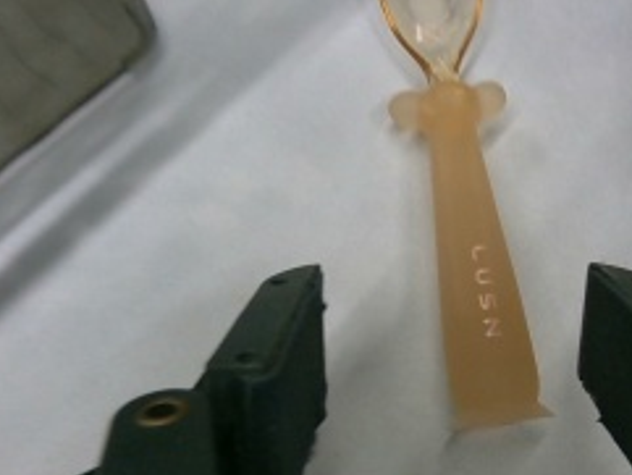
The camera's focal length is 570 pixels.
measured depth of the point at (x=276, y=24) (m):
0.153
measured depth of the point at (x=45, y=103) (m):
0.136
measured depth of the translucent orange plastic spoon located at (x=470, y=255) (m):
0.114
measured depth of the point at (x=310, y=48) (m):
0.150
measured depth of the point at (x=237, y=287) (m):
0.130
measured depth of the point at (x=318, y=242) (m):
0.132
